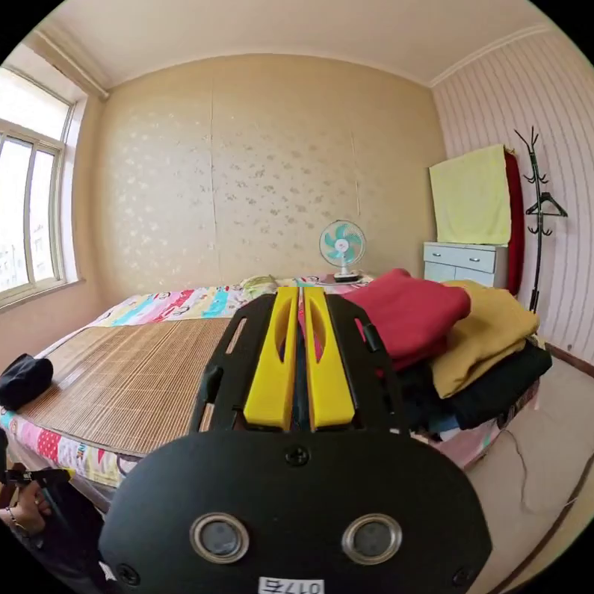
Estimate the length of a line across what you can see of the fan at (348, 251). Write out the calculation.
Physical span ≈ 38.4 cm
Edges: (320, 251), (364, 251)
Span in pixels = 364 - 320 = 44 px
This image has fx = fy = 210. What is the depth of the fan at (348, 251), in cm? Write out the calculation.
Depth = focal length × physical span / span in pixels = 210 × 38.4 / 44 = 183.3 cm
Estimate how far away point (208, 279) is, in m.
2.028
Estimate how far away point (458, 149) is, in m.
1.655
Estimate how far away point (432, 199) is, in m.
2.088
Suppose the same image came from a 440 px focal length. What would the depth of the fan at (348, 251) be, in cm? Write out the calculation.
Depth = focal length × physical span / span in pixels = 440 × 38.4 / 44 = 384.0 cm
